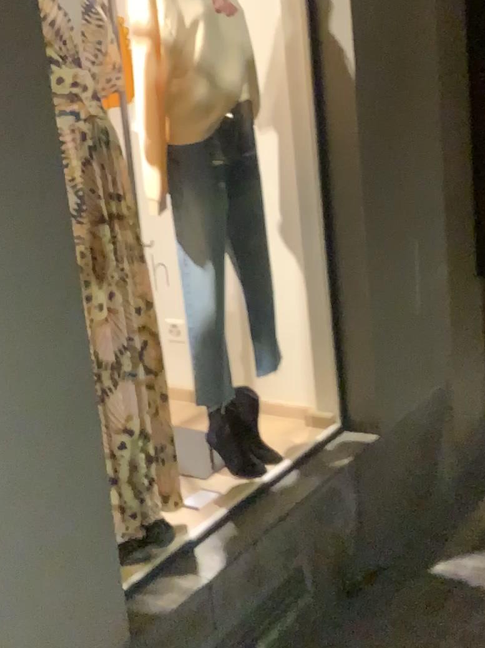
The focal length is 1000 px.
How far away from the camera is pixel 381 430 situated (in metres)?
3.40

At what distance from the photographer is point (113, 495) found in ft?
8.67

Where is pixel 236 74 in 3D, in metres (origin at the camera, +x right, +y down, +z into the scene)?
(-0.02, -0.70, 2.80)

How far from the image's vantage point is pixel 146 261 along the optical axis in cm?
275

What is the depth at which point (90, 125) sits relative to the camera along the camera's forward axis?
2510 mm

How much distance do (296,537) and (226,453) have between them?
342 mm

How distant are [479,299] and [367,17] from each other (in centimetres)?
152

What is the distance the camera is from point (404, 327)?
3424 millimetres

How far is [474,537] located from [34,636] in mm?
1869

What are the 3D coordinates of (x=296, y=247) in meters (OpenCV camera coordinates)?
(0.18, -0.26, 3.34)

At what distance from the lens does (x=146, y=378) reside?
2.69 m

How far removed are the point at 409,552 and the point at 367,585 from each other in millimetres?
287

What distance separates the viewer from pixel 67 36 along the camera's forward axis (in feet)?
7.92

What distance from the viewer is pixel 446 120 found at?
144 inches

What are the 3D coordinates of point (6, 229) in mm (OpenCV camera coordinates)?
(-449, -183, 1952)

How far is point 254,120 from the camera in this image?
126 inches
